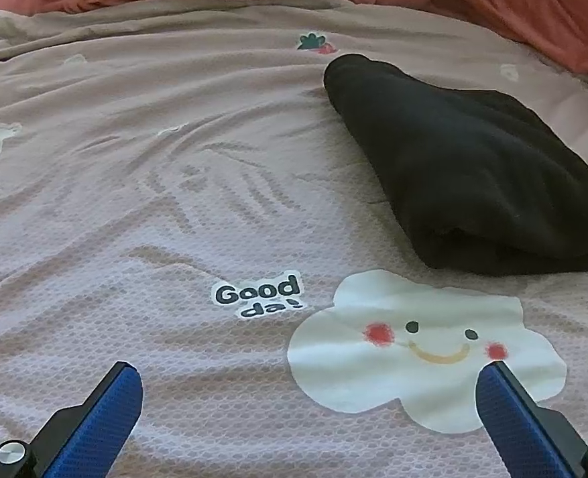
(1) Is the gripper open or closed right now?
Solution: It's open
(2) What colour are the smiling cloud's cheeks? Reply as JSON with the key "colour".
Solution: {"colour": "red"}
(3) Camera-to-black garment at [475, 177] range (cm)?
Solution: 21.8 cm from the camera.
(4) In the actual world, the mauve bedsheet at [105, 229] is how far from the black garment at [475, 177] (cm)?
Solution: My estimate is 23.0 cm.
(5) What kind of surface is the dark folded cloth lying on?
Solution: A bed with a printed sheet
